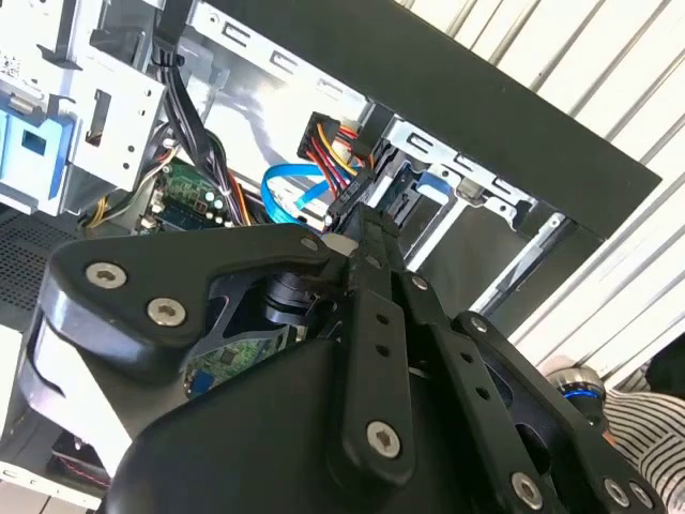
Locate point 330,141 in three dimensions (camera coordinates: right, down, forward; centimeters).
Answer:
(-0.5, -5.5, 20.9)

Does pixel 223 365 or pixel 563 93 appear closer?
pixel 563 93

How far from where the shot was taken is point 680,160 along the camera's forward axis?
0.35m

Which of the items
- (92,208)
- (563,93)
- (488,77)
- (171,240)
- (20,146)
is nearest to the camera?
(171,240)

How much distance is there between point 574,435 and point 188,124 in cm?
23.2

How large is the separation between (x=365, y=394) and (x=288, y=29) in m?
0.15

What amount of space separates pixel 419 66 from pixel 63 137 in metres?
0.17

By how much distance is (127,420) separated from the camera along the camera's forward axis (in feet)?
0.21

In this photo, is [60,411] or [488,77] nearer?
[60,411]

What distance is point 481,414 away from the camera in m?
0.08

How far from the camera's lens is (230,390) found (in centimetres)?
7.1

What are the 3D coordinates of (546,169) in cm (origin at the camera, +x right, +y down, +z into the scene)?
(9.3, -3.8, 19.0)

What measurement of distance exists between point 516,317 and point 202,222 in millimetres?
275

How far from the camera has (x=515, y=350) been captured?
0.12 meters

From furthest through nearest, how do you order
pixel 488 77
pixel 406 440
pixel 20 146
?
pixel 20 146
pixel 488 77
pixel 406 440

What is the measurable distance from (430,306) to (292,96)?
0.28m

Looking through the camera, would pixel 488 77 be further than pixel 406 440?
Yes

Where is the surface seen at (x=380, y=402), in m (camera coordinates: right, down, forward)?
(0.007, 0.025, 0.073)

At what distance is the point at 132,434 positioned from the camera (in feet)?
0.21

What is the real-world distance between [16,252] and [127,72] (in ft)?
0.75

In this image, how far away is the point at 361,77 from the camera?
177 mm

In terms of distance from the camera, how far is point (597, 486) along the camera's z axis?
82 mm

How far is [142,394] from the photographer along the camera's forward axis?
0.07 metres
